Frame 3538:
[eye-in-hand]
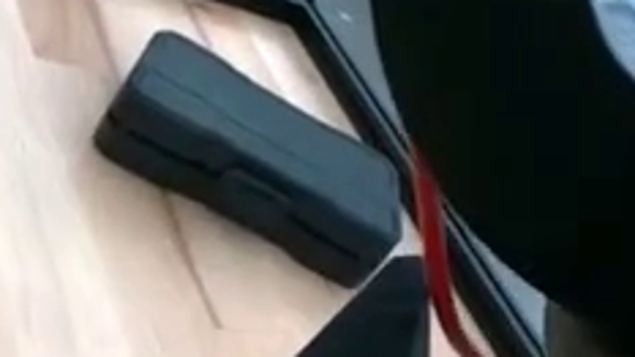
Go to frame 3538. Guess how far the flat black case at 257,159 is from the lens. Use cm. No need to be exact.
43 centimeters

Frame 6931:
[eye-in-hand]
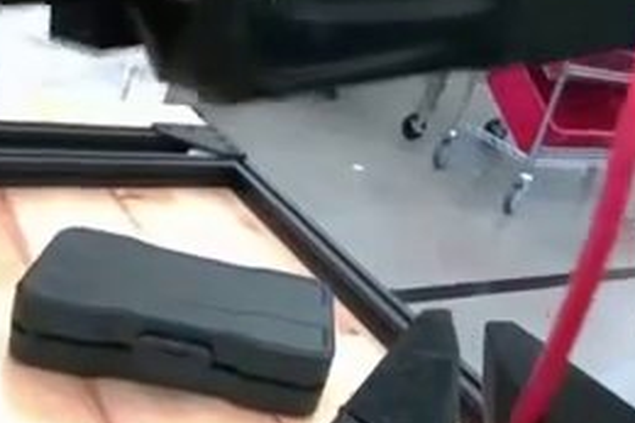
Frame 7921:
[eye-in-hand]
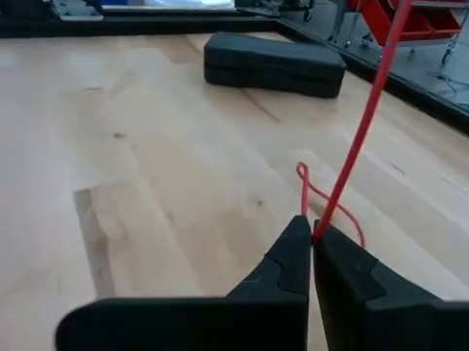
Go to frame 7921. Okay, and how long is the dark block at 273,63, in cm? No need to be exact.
15 centimeters

